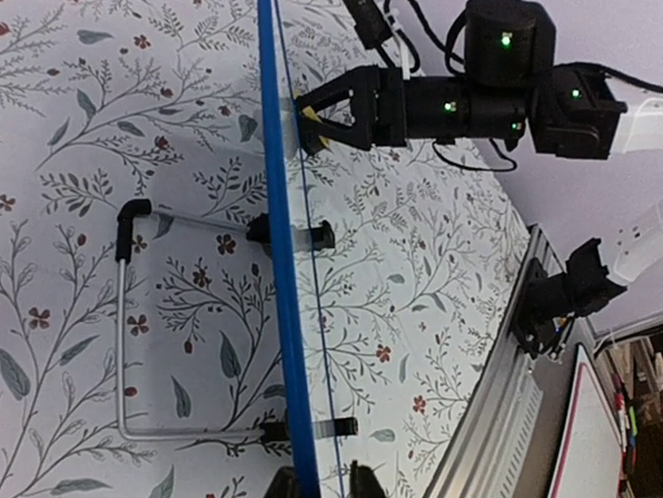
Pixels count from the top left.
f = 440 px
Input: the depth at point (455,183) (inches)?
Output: 23.8
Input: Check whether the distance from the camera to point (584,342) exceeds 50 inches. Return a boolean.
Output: False
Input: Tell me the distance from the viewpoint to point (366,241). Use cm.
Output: 42.4
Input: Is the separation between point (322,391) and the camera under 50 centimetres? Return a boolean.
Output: True
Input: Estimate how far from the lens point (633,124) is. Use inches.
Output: 12.0
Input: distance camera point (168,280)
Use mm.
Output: 277
